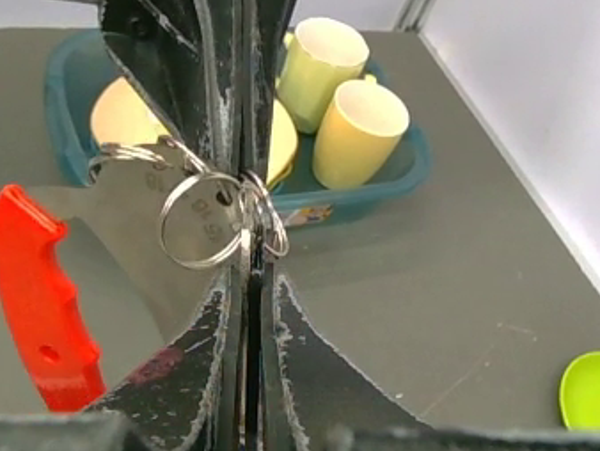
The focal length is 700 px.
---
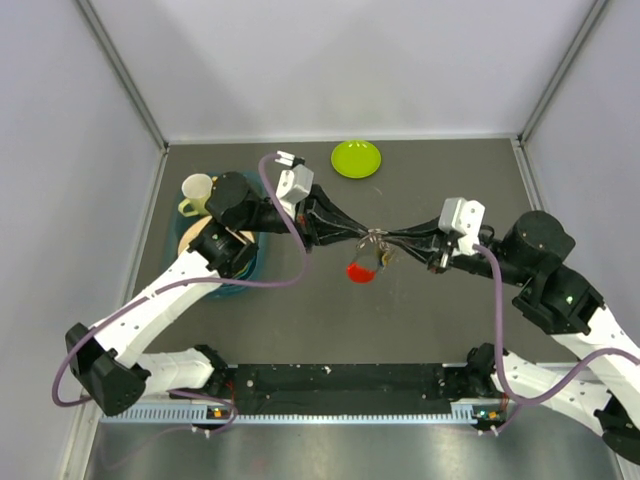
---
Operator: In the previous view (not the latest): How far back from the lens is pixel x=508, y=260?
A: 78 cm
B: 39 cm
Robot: A
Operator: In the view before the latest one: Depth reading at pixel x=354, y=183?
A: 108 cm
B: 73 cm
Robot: B
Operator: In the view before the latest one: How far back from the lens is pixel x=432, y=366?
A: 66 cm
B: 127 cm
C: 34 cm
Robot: A
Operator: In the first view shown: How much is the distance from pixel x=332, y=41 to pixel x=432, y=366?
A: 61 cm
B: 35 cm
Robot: B
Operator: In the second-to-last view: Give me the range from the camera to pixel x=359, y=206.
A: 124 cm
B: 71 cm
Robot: B
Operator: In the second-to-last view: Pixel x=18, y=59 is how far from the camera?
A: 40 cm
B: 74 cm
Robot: B
